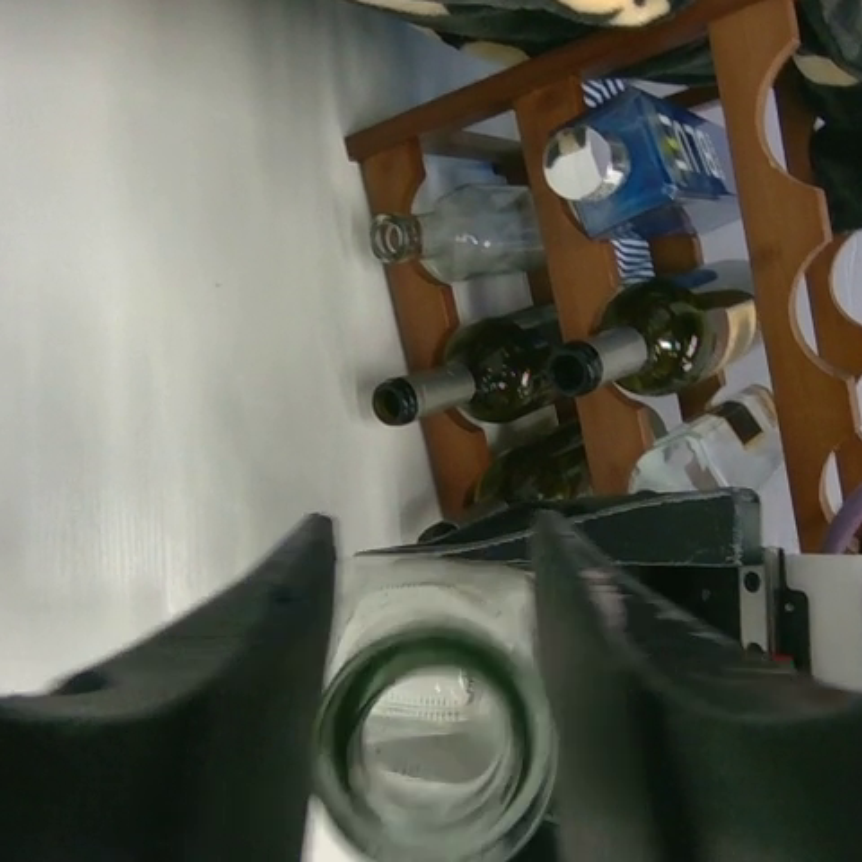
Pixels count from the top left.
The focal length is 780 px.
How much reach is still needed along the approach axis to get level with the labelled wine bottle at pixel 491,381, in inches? 10.6 inches
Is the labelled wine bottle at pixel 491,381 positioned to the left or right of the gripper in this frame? right
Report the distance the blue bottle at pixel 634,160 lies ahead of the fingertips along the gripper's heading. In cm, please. 26.5 centimetres
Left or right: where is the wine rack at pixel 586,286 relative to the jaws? right
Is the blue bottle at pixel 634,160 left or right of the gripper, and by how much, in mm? right by 98 millimetres
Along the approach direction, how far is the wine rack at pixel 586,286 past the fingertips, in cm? 26.7 centimetres
